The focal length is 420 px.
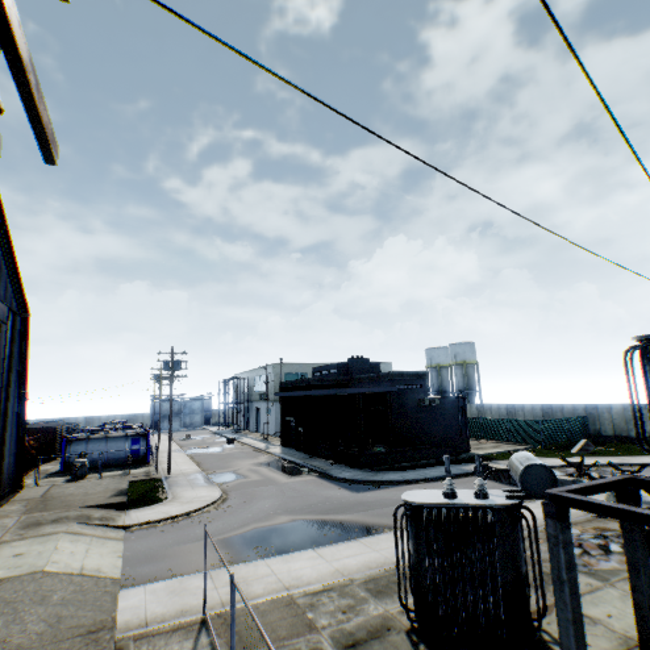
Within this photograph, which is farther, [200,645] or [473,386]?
[473,386]

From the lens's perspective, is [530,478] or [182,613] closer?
[530,478]

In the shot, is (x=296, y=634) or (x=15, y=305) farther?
(x=15, y=305)

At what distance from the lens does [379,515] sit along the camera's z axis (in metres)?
20.2

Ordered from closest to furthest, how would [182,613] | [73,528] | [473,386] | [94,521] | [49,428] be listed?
[182,613], [73,528], [94,521], [49,428], [473,386]

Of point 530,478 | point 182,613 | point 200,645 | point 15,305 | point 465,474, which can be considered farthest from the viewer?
point 465,474

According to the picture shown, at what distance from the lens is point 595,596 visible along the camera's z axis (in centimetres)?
1110

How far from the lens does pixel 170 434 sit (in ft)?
109

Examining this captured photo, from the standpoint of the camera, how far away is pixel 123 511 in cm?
2260

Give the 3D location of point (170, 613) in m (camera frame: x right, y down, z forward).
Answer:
(-4.11, 7.75, 11.58)

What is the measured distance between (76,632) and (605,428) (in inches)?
1689

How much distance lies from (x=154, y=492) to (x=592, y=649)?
24644 millimetres

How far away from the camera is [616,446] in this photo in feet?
114

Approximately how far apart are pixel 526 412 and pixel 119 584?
43855 millimetres

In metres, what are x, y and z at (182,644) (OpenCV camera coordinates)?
(-3.31, 7.48, 10.12)

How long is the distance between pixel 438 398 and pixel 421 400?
2.14 m

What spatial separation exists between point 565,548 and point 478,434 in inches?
1574

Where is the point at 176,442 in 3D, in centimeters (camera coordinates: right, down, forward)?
(-2040, 1638, 5954)

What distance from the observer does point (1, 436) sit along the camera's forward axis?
77.4 feet

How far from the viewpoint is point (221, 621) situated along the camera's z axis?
11.0 metres

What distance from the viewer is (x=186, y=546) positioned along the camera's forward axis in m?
17.3

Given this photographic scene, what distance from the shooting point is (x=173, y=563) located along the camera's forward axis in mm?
15606

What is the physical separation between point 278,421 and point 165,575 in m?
43.9
